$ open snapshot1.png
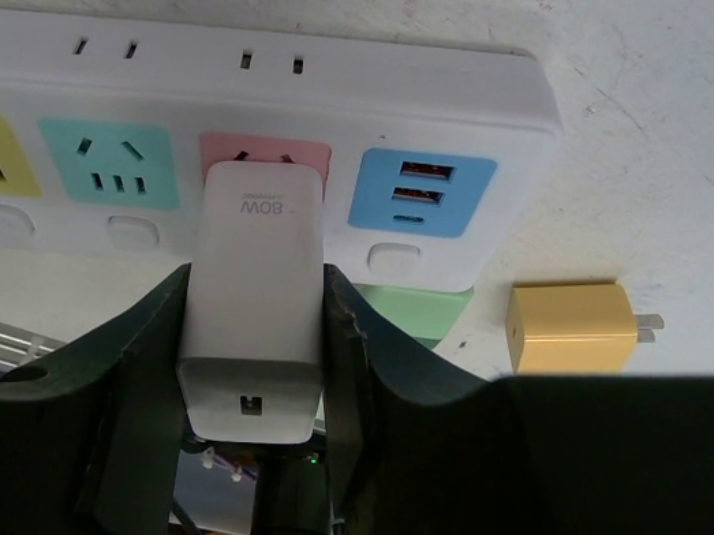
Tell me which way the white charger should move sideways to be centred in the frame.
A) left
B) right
B)
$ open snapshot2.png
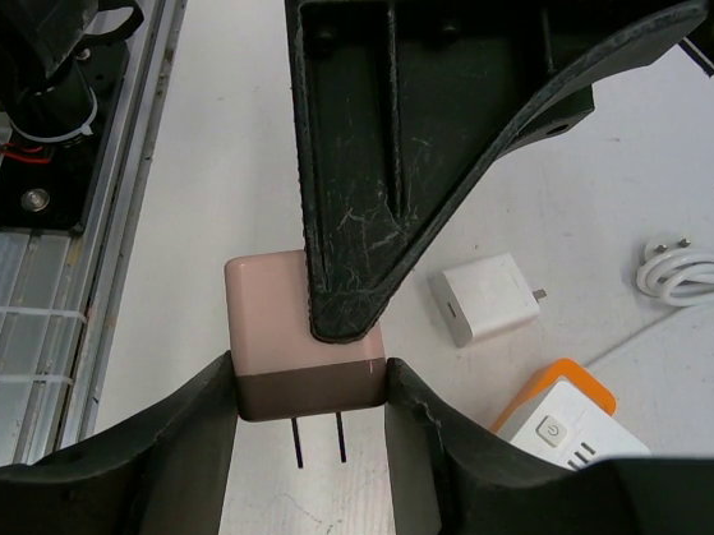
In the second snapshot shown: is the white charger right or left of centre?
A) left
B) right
B)
